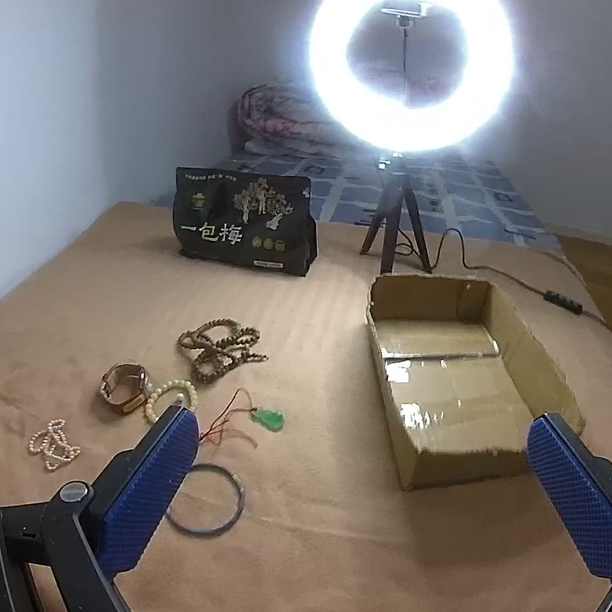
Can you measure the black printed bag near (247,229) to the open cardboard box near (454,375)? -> about 375 mm
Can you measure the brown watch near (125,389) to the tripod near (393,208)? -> about 430 mm
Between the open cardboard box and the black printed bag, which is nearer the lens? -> the open cardboard box
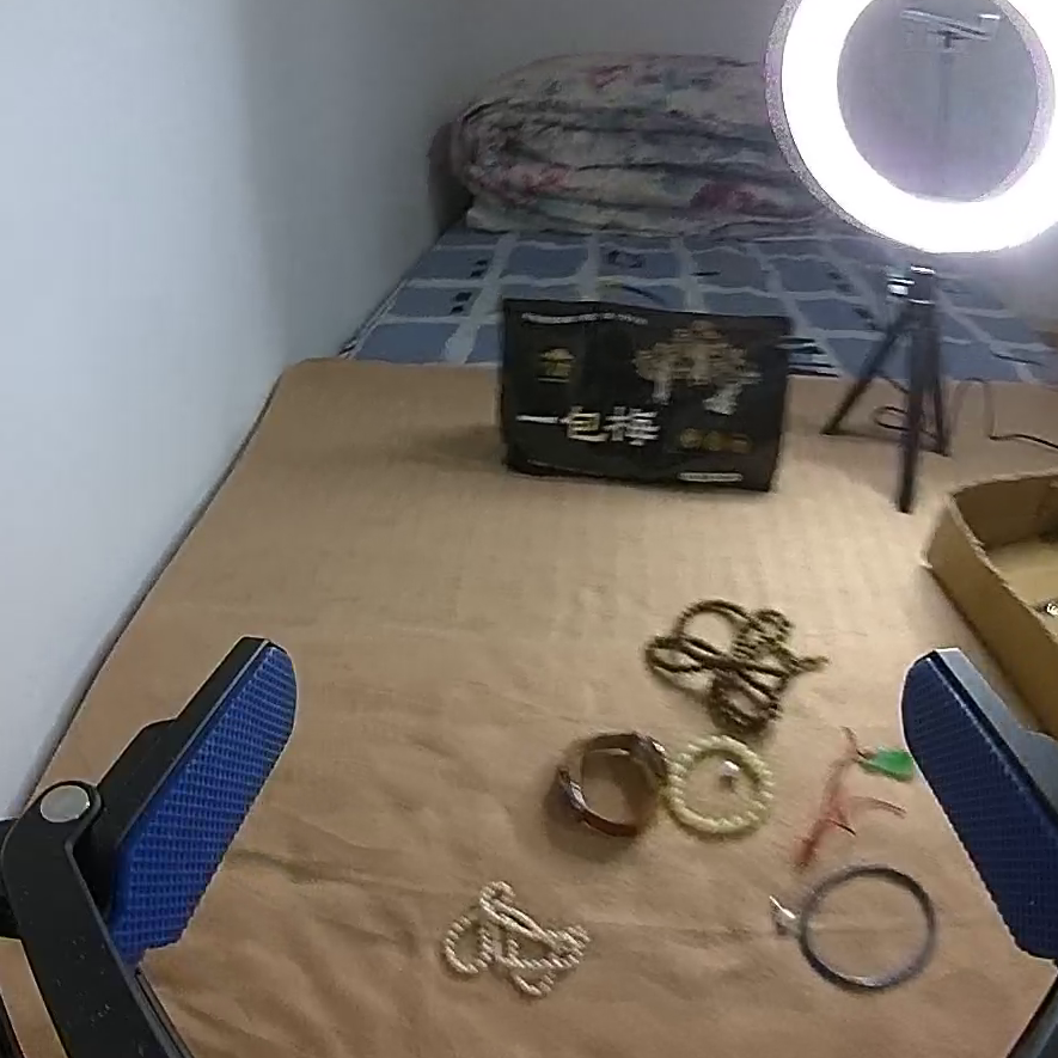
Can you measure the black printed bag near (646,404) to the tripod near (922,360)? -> about 243 mm
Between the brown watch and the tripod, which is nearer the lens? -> the brown watch
